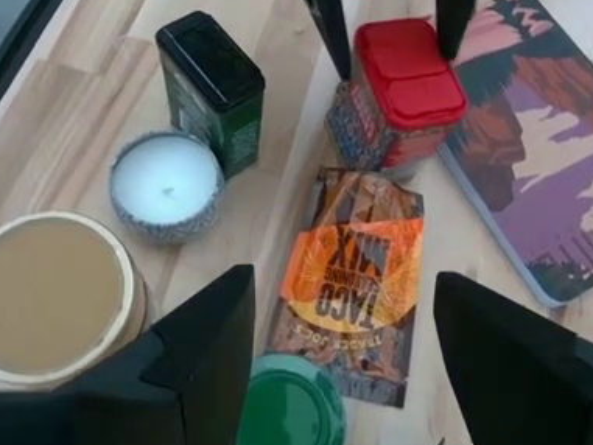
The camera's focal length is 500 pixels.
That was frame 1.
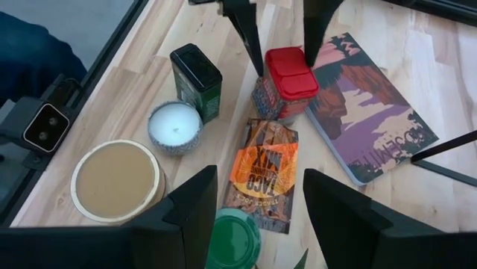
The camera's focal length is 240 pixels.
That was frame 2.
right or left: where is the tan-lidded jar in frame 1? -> left
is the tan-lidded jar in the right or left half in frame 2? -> left
